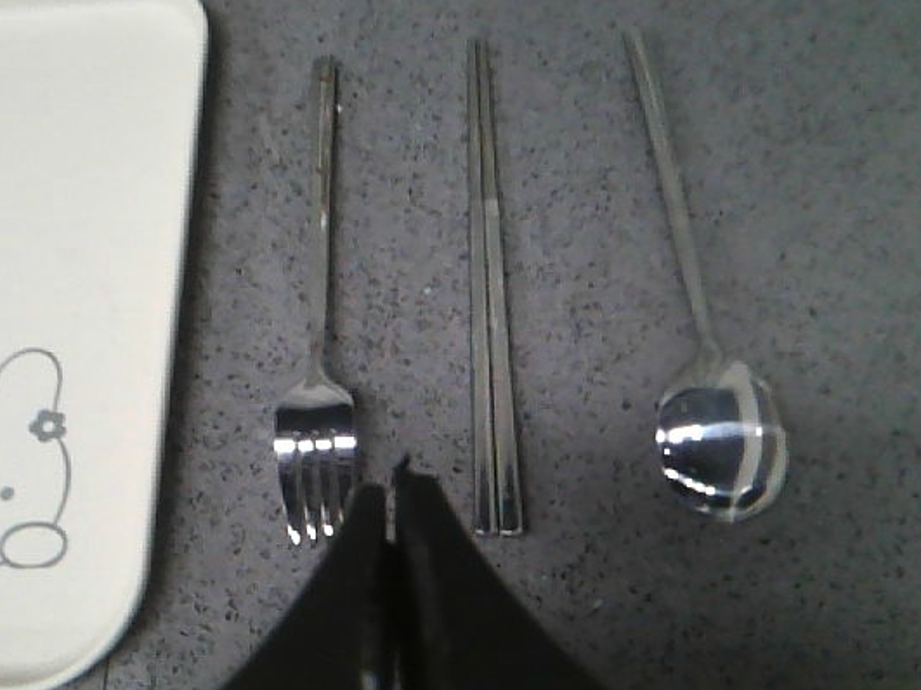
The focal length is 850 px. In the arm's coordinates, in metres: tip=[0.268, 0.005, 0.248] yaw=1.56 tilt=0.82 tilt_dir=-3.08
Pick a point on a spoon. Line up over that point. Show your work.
Spoon: at (708, 403)
Where the gripper would land: (446, 643)
Error right in the image ≈ 0.082 m
Error up in the image ≈ 0.066 m
Image right, in the arm's axes = (cos(yaw), sin(yaw)) = (cos(1.56), sin(1.56)) = (0.011, 1.000)
Image up, in the arm's axes = (-sin(yaw), cos(yaw)) = (-1.000, 0.011)
Move = error right * image right + error up * image up = 0.082 * (0.011, 1.000) + 0.066 * (-1.000, 0.011) = (-0.065, 0.083) m
New position = tip + move = (0.268, 0.005) + (-0.065, 0.083) = (0.203, 0.088) m
Distance to move = sqrt((-0.065)^2 + 0.083^2) = 0.105 m
Lined up to begin with (within 0.02 m)? 0.105 >= 0.02, so no
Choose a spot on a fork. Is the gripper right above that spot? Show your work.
Fork: at (320, 366)
Where the gripper would land: (446, 643)
Error right in the image ≈ -0.037 m
Error up in the image ≈ 0.083 m
Image right, in the arm's axes = (cos(yaw), sin(yaw)) = (cos(1.56), sin(1.56)) = (0.011, 1.000)
Image up, in the arm's axes = (-sin(yaw), cos(yaw)) = (-1.000, 0.011)
Move = error right * image right + error up * image up = -0.037 * (0.011, 1.000) + 0.083 * (-1.000, 0.011) = (-0.083, -0.036) m
New position = tip + move = (0.268, 0.005) + (-0.083, -0.036) = (0.185, -0.031) m
Distance to move = sqrt((-0.083)^2 + (-0.036)^2) = 0.090 m
Lined up (within 0.02 m)? 0.090 >= 0.02, so no
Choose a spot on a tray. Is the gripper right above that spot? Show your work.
Tray: at (7, 175)
Where the gripper would land: (446, 643)
Error right in the image ≈ -0.154 m
Error up in the image ≈ 0.164 m
Image right, in the arm's axes = (cos(yaw), sin(yaw)) = (cos(1.56), sin(1.56)) = (0.011, 1.000)
Image up, in the arm's axes = (-sin(yaw), cos(yaw)) = (-1.000, 0.011)
Move = error right * image right + error up * image up = -0.154 * (0.011, 1.000) + 0.164 * (-1.000, 0.011) = (-0.166, -0.152) m
New position = tip + move = (0.268, 0.005) + (-0.166, -0.152) = (0.102, -0.147) m
Distance to move = sqrt((-0.166)^2 + (-0.152)^2) = 0.225 m
Lined up (within 0.02 m)? 0.225 >= 0.02, so no
